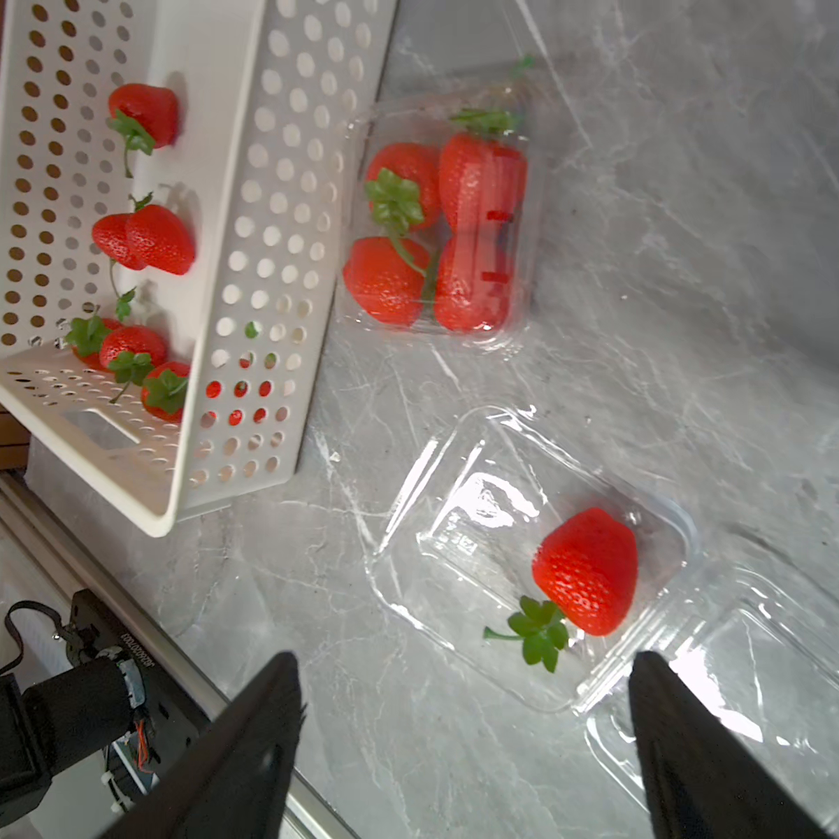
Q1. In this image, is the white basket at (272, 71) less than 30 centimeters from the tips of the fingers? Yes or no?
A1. yes

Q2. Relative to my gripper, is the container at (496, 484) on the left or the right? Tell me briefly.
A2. That's right.

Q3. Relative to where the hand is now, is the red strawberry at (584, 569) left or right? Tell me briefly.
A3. Confirmed: right.

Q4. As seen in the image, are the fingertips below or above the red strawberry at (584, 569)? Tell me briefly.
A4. In the image, the fingertips are below the red strawberry at (584, 569).

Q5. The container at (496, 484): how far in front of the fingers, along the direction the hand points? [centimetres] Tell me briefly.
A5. Around 13.2 centimeters to go.

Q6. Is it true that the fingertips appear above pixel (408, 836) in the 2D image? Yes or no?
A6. Yes.

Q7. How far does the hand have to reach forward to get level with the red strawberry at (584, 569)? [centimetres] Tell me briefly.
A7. Approx. 7.2 centimeters.

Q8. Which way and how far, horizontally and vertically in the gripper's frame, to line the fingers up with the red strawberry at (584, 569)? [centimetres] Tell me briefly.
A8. You'd move 4.3 centimeters right and 4.1 centimeters down.

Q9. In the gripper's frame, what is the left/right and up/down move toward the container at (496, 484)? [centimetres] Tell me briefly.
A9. Move the gripper 1.3 centimeters right and 4.7 centimeters down.

